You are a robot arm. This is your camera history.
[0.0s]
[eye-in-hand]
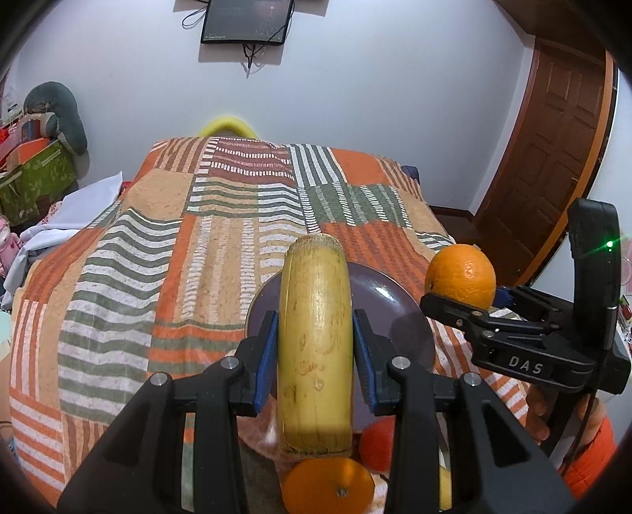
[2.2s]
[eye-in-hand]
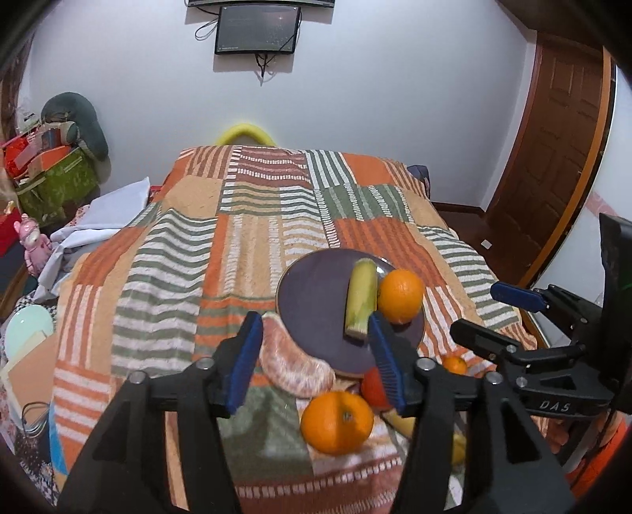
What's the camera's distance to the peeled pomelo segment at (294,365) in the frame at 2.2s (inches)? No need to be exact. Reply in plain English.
About 9 inches from the camera.
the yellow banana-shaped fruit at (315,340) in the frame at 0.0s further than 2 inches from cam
Yes.
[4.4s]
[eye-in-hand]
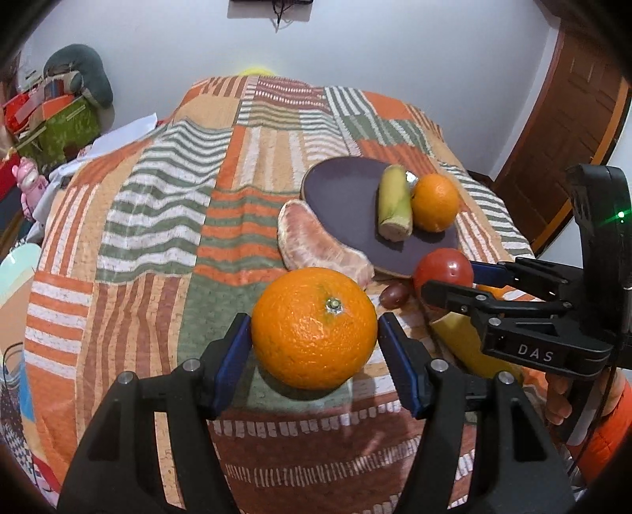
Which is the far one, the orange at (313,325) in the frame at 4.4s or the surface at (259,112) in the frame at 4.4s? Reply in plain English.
Looks like the surface at (259,112) in the frame at 4.4s.
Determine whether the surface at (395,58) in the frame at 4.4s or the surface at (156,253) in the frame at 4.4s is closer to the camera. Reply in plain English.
The surface at (156,253) in the frame at 4.4s is closer.
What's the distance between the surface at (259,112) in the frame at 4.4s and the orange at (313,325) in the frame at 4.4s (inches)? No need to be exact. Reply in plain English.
That's roughly 17 inches.
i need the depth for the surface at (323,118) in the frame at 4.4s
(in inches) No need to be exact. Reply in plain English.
Maybe 17 inches.
